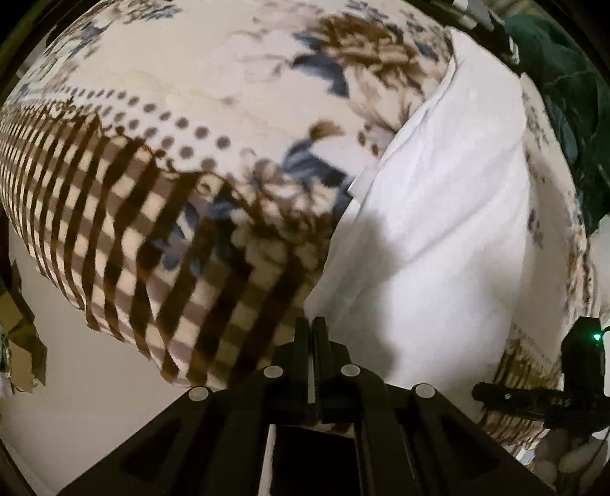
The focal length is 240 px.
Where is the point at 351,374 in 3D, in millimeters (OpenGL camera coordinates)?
(16, -43, -72)

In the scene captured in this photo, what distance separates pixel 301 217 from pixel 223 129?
0.305ft

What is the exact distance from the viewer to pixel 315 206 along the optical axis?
170 millimetres

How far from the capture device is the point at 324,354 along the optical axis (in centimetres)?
8.5

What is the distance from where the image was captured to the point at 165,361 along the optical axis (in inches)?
5.97

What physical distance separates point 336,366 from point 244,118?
18.1 cm

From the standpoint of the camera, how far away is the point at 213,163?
0.158m

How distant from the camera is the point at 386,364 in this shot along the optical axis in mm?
165

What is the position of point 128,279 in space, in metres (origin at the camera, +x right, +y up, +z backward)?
(-0.129, -0.021, -0.138)

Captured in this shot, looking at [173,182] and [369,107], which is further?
[369,107]

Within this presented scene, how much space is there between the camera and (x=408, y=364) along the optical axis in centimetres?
16.9

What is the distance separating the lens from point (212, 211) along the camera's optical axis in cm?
15.5

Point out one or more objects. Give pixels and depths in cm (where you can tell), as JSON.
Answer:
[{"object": "dark green cloth", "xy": [571, 112]}, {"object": "patterned blanket", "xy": [169, 159], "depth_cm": 15.1}, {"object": "white garment", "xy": [442, 237], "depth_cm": 17.9}]

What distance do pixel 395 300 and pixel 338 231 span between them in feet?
0.226

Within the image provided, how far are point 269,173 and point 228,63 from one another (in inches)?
5.03

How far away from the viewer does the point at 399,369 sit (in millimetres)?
167
